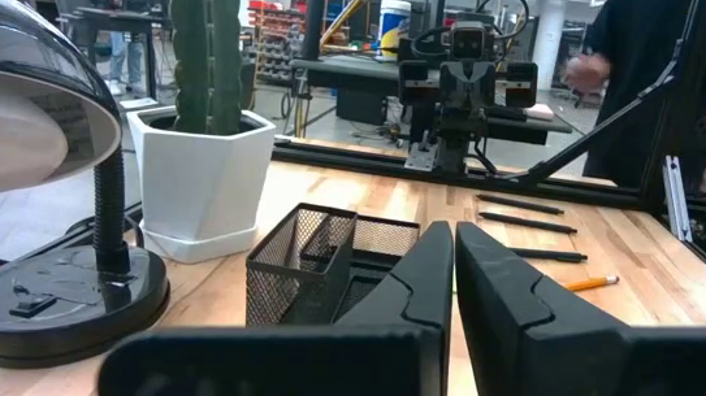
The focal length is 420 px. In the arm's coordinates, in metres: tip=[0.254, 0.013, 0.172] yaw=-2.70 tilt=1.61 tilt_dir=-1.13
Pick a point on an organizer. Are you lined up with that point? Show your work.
Organizer: pixel (306, 244)
Spot straight below the gripper: below the image
Offset right in the image ≈ -0.087 m
Offset up in the image ≈ 0.224 m
Image right, in the arm's axes = (cos(yaw), sin(yaw)) = (cos(-2.70), sin(-2.70)) = (-0.904, -0.427)
Image up, in the arm's axes = (-sin(yaw), cos(yaw)) = (0.427, -0.904)
Move = offset right × image right + offset up × image up = -0.087 × (-0.904, -0.427) + 0.224 × (0.427, -0.904) = (0.174, -0.165) m
New position = tip + move = (0.254, 0.013) + (0.174, -0.165) = (0.428, -0.152) m
Distance to move = √(0.174² + (-0.165)²) = 0.240 m
Lined up (within 0.02 m)? 0.240 ≥ 0.02, so no
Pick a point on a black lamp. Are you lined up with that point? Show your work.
Black lamp: pixel (81, 294)
Spot straight below the gripper: below the image
Offset right in the image ≈ -0.239 m
Offset up in the image ≈ 0.167 m
Image right, in the arm's axes = (cos(yaw), sin(yaw)) = (cos(-2.70), sin(-2.70)) = (-0.904, -0.427)
Image up, in the arm's axes = (-sin(yaw), cos(yaw)) = (0.427, -0.904)
Move = offset right × image right + offset up × image up = -0.239 × (-0.904, -0.427) + 0.167 × (0.427, -0.904) = (0.287, -0.049) m
New position = tip + move = (0.254, 0.013) + (0.287, -0.049) = (0.541, -0.036) m
Distance to move = √(0.287² + (-0.049)²) = 0.291 m
Lined up (within 0.02 m)? 0.291 ≥ 0.02, so no
